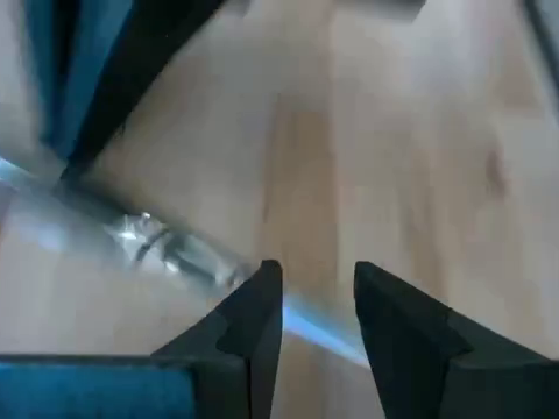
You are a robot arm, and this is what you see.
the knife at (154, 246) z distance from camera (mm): 118
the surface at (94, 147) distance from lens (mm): 120
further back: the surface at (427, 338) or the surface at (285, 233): surface at (285, 233)
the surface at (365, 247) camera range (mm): 138
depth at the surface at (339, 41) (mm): 182
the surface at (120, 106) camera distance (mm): 118
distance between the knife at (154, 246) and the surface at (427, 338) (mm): 85
